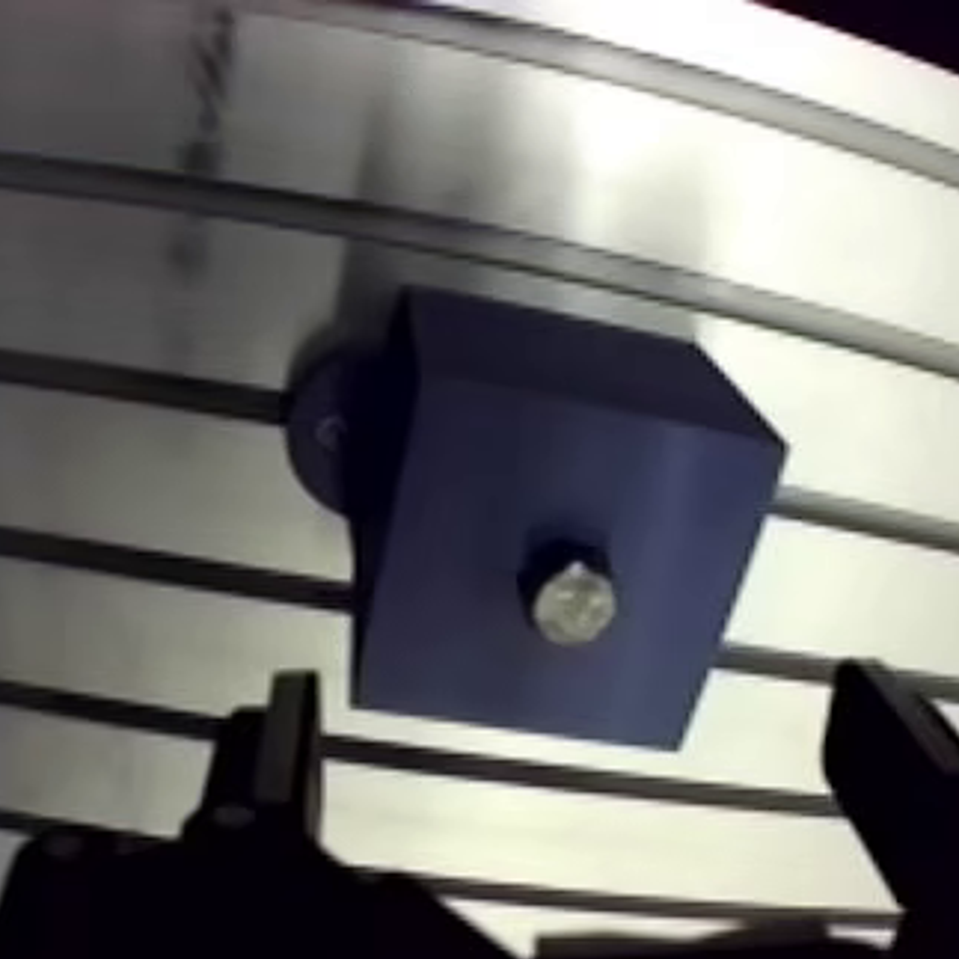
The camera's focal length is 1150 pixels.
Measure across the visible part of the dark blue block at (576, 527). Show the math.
True size ~ 7.6 cm
Opposite edges: (381, 495), (750, 557)
Apparent size = sqrt((750 - 381)**2 + (557 - 495)**2) = 374 px
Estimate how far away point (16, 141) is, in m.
0.247
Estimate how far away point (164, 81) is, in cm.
24.2
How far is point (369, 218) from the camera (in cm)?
26.5
